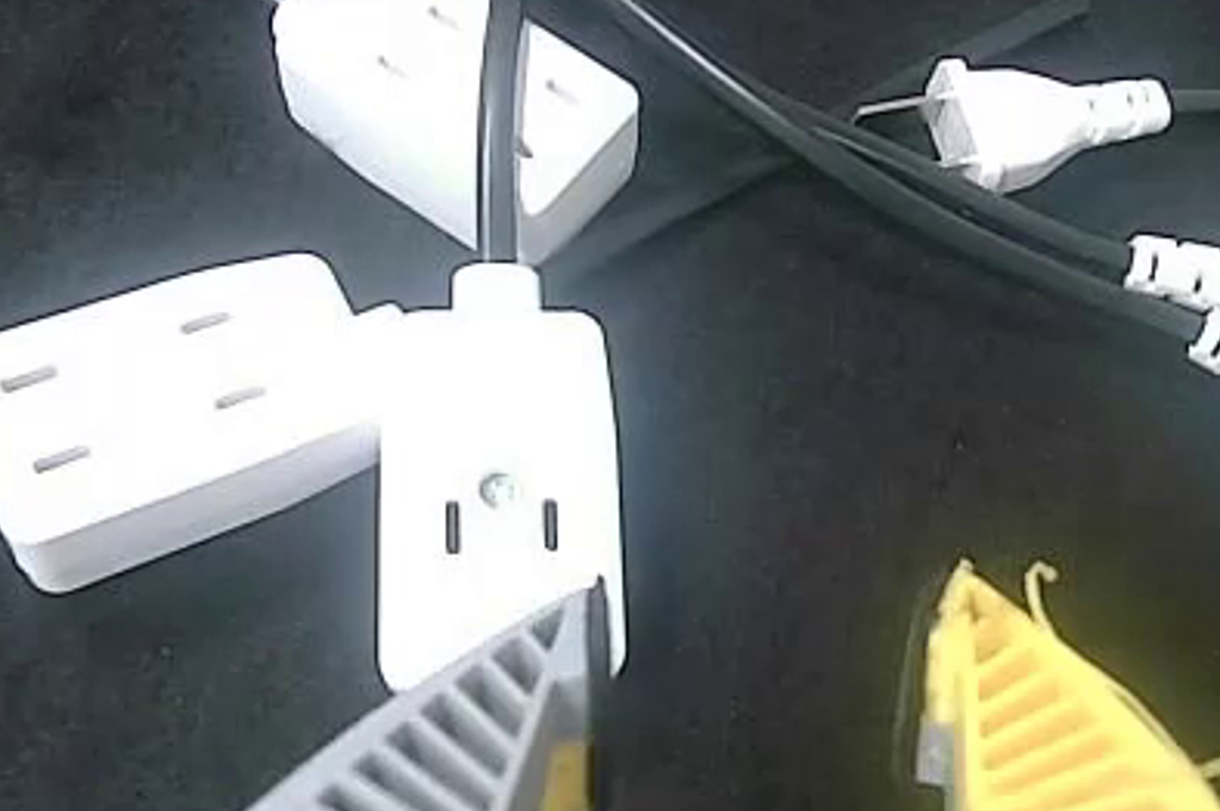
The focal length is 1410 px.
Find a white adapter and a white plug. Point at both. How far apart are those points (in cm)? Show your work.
White adapter: at (143, 419), depth ≈ 17.4 cm
White plug: at (503, 481), depth ≈ 17.4 cm
Gap in the image plane ≈ 4.5 cm
Depth gap = 17.4 − 17.4 = 0.0 cm
Distance = √(gap in the image plane² + depth gap²) = √(4.5² + 0.0²) = 4.5 cm
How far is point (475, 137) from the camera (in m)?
0.197
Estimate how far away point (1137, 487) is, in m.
0.209
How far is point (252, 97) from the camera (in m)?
0.221
